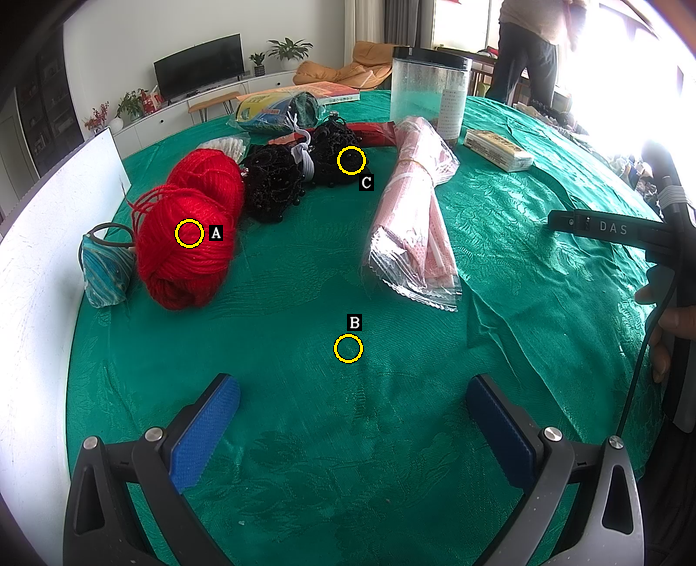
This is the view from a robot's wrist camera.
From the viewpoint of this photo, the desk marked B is 12.4 centimeters away.
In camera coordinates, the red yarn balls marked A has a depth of 11.2 centimeters.
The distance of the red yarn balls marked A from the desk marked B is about 9.7 centimeters.
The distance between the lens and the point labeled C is 20.1 centimeters.
